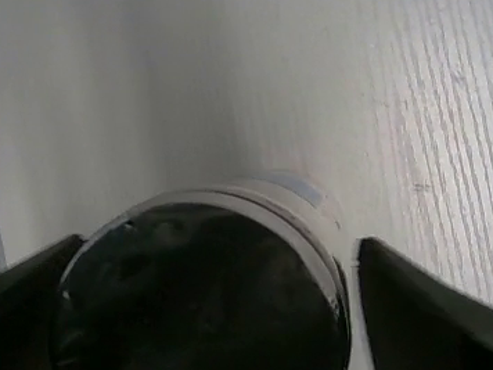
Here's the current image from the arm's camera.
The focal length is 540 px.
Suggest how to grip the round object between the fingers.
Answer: Hold it gently by its sides
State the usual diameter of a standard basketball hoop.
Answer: About 46 cm (18 inches)
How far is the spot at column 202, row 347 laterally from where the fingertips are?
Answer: left 0.1 cm
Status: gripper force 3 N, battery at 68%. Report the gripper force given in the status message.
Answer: 3 N
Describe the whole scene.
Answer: A rounded object with a dark top and a pale rim is seen very close to the camera, with blurry dark gripper fingers on either side. Behind it is a plain grey surface with fine, wood-like lines on the right.
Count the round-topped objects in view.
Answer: Just one
